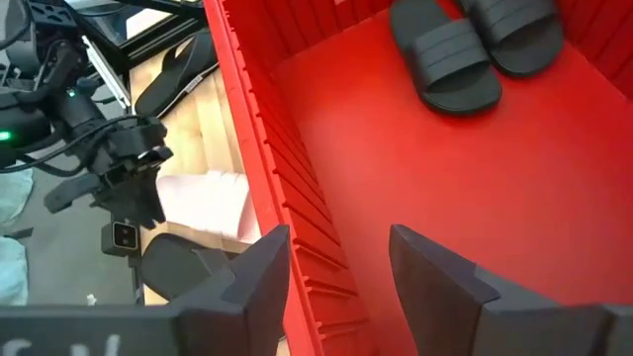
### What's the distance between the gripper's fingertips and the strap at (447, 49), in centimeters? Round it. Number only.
39

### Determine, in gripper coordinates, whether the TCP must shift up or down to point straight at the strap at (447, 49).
up

